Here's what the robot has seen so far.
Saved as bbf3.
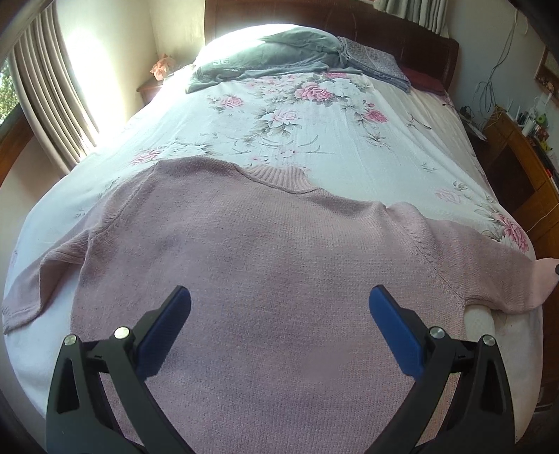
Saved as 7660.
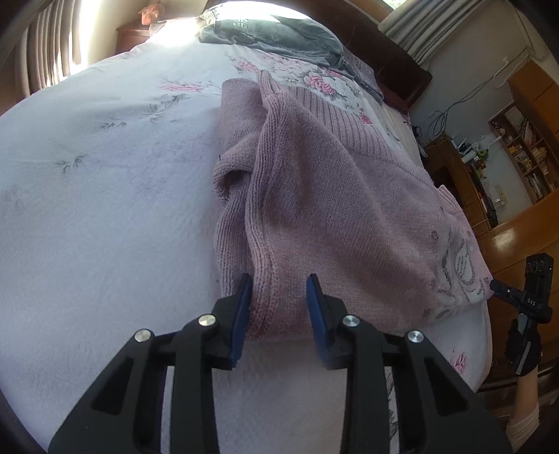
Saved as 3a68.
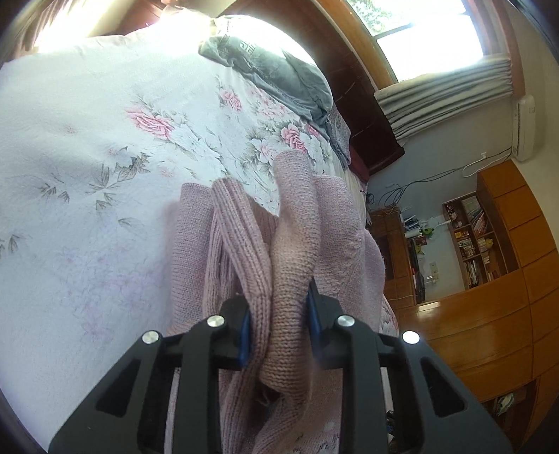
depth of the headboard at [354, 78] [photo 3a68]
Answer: 1.206 meters
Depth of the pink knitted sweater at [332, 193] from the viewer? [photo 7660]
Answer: 0.157 meters
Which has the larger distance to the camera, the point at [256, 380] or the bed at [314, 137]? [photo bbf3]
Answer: the bed at [314, 137]
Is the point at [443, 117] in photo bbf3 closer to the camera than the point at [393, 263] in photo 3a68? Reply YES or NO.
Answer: YES
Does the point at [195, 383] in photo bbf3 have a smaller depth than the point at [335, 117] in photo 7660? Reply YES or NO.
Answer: YES
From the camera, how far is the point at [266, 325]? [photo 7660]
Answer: 0.106 meters
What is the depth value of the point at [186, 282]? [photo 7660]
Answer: 0.123 meters
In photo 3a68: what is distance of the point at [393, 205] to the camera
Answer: 2.320 meters
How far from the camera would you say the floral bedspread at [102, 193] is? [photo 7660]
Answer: 0.137 meters
